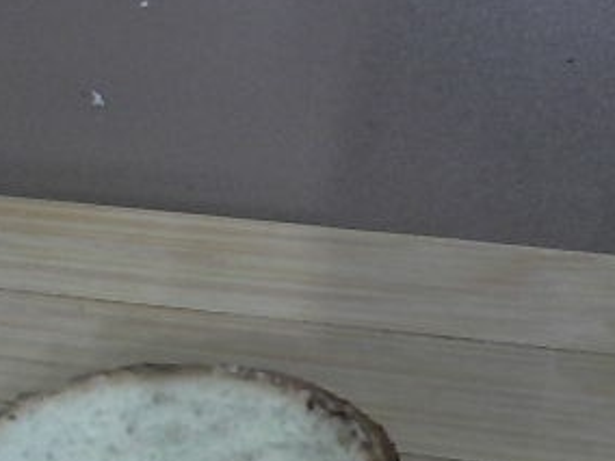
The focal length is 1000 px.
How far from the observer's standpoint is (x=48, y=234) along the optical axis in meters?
0.212

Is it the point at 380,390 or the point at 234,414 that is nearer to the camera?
the point at 234,414

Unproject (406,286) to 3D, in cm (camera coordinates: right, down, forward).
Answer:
(1.9, 1.1, 19.6)

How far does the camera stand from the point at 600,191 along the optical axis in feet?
0.687

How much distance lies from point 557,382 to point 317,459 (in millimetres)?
53

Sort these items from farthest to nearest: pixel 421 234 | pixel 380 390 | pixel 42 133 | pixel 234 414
pixel 42 133 → pixel 421 234 → pixel 380 390 → pixel 234 414

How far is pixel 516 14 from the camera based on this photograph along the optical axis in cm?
22.2

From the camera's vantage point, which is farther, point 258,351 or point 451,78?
point 451,78

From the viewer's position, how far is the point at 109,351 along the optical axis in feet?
0.667

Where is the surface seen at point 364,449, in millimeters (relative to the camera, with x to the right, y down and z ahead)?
(9, 36, 160)

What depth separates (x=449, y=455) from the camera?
0.611ft

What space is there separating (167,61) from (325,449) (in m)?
0.110

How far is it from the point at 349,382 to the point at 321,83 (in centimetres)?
7.1

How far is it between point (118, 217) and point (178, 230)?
1.4cm

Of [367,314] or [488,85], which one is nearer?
[367,314]

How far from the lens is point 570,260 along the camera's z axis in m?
0.191

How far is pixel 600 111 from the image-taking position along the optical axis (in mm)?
214

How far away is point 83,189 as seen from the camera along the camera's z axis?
0.757 ft

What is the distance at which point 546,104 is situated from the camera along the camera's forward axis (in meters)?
0.216

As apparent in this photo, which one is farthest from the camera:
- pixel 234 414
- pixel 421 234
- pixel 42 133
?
pixel 42 133

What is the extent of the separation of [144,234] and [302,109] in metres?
0.046

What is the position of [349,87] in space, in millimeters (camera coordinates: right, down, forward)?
(9, -32, 225)

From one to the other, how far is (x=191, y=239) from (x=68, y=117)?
5.1 centimetres
